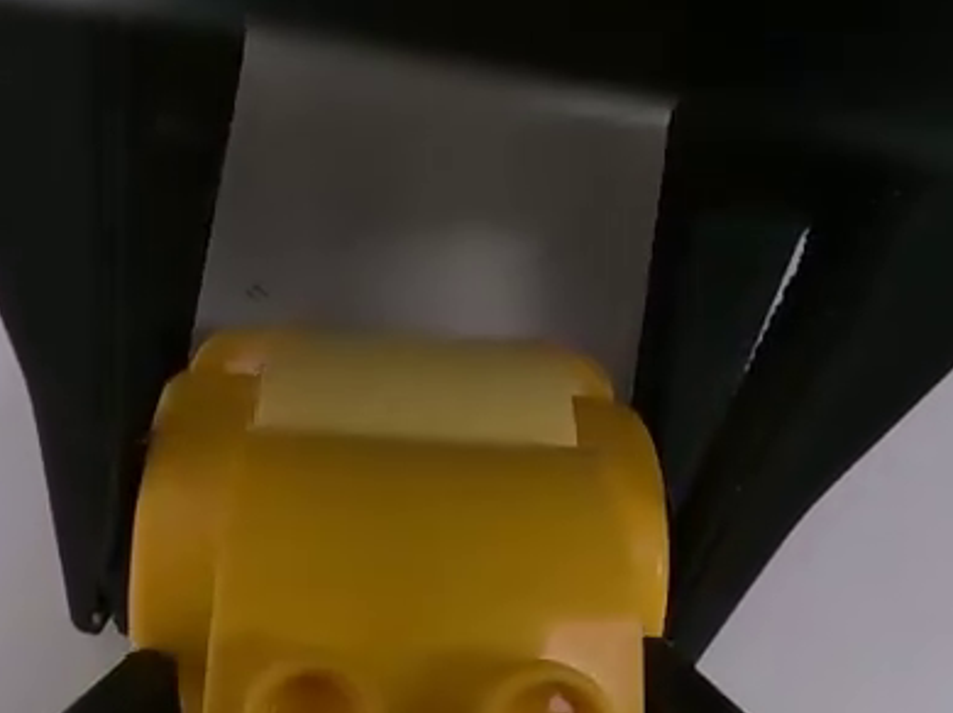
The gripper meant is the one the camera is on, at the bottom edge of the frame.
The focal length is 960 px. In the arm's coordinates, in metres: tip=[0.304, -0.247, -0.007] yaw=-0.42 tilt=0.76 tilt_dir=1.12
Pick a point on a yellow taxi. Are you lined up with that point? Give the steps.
Yellow taxi: pixel (423, 567)
Going straight down, the gripper lands at: (399, 699)
Offset right in the image ~ 0.001 m
Offset up in the image ~ 0.012 m
Image right, in the arm's axes = (cos(yaw), sin(yaw)) = (cos(-0.42), sin(-0.42)) = (0.913, -0.408)
Image up, in the arm's axes = (-sin(yaw), cos(yaw)) = (0.408, 0.913)
Move = offset right * image right + offset up * image up = 0.001 * (0.913, -0.408) + 0.012 * (0.408, 0.913) = (0.006, 0.011) m
New position = tip + move = (0.304, -0.247) + (0.006, 0.011) = (0.310, -0.236) m
Length of the move = sqrt(0.006**2 + 0.011**2) = 0.013 m
Lined up (within 0.02 m)? 0.013 < 0.02, so yes
